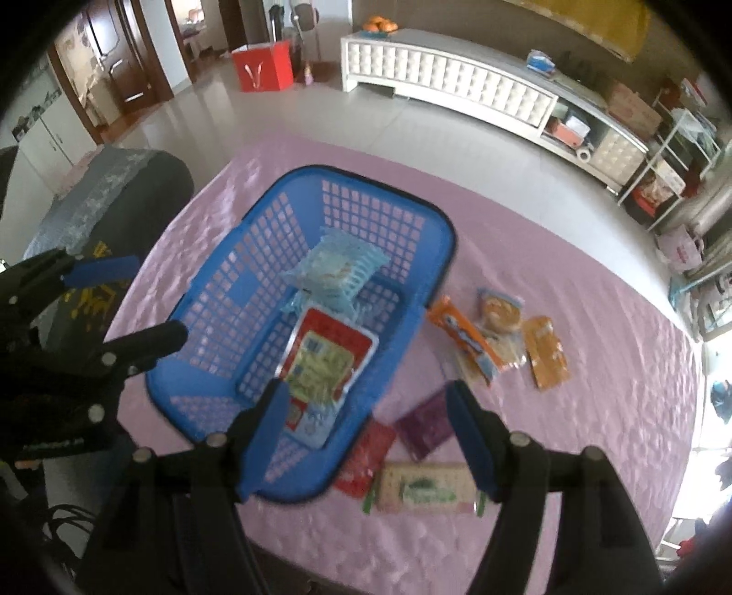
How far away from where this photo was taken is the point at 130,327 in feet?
1.03

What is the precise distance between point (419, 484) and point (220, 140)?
168.4 centimetres

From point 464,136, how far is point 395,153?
39.7cm

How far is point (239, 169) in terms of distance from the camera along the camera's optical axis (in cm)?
42.3

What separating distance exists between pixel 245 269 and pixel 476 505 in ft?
1.16

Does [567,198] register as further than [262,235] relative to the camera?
Yes

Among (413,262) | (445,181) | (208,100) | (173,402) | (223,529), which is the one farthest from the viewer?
(208,100)

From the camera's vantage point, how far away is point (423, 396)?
290 millimetres

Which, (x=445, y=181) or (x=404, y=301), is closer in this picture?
(x=404, y=301)

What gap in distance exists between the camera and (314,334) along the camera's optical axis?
28.4cm

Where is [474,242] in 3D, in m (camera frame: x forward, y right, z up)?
(0.363, 0.150, 0.096)

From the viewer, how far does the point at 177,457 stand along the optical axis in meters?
0.07

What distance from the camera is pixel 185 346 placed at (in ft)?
0.69

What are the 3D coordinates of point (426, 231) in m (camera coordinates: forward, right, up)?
(0.241, 0.053, 0.071)

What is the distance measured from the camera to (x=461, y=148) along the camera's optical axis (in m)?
1.08

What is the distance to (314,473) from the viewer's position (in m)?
0.16

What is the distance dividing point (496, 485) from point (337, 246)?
0.26 metres

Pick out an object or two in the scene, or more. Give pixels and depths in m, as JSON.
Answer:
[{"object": "blue basket", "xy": [256, 256], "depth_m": 0.260}]
